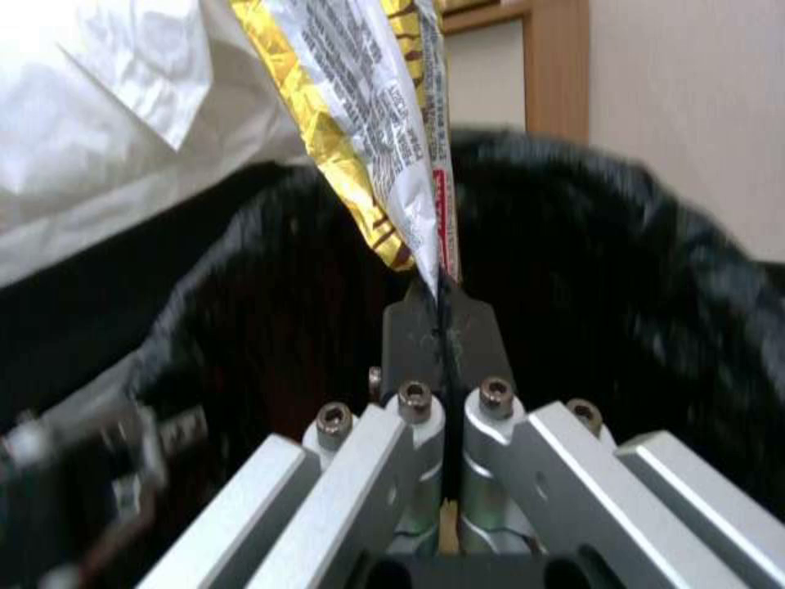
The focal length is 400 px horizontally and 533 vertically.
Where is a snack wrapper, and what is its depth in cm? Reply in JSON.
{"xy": [347, 137], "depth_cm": 12.7}
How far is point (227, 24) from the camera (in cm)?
52.3
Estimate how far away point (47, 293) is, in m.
0.49
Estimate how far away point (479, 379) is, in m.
0.10
